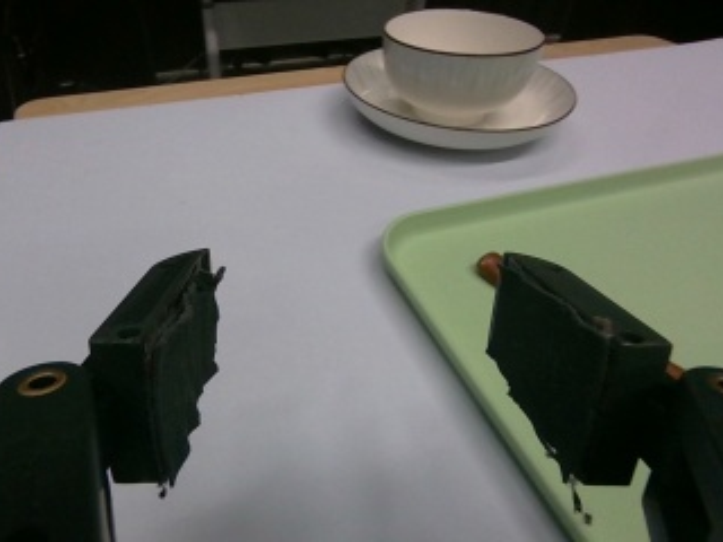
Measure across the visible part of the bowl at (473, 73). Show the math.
True span ≈ 10.3 cm
Opposite edges: (385, 66), (536, 66)
Apparent span = 536 - 385 = 151 px
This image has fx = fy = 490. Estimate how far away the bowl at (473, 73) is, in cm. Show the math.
Distance = focal length · true span / apparent span = 490 · 10.3 / 151 = 33.4 cm
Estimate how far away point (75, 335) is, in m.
0.229
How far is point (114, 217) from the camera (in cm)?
29.9
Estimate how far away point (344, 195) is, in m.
0.322
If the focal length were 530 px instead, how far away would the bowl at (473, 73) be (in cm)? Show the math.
Distance = focal length · true span / apparent span = 530 · 10.3 / 151 = 36.2 cm
